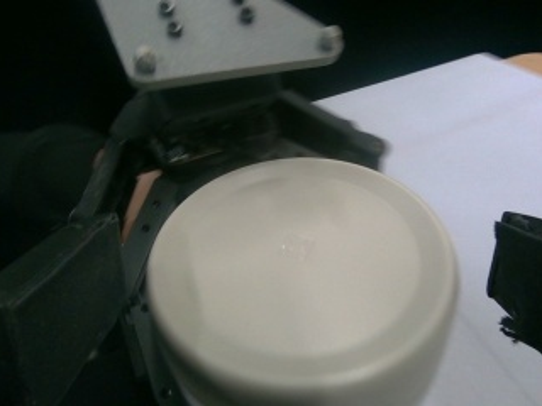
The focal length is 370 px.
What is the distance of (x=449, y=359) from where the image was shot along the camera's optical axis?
0.227 meters

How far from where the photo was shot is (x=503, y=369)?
0.712 feet

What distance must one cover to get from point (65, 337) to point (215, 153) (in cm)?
10.8

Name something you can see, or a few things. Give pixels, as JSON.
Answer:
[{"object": "lid", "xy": [298, 271]}]

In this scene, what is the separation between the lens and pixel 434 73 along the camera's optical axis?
1.720 feet

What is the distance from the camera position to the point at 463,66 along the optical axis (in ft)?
1.730

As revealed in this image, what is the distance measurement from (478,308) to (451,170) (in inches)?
6.30

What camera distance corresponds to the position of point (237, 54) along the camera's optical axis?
12.7 centimetres

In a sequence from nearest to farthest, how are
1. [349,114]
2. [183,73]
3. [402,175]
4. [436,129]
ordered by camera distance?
[183,73] < [402,175] < [436,129] < [349,114]

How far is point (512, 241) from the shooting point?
0.270ft

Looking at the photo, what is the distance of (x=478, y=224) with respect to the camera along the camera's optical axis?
30.6 cm

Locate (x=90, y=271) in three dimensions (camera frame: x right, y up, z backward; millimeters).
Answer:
(-36, -14, -74)

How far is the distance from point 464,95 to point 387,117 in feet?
0.352

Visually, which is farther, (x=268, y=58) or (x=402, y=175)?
(x=402, y=175)

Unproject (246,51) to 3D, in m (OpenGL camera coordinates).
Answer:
(-0.008, 0.053, -0.127)

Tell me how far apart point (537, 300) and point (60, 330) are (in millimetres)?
95

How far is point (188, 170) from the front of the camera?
16.1 cm

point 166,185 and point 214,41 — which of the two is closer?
point 214,41
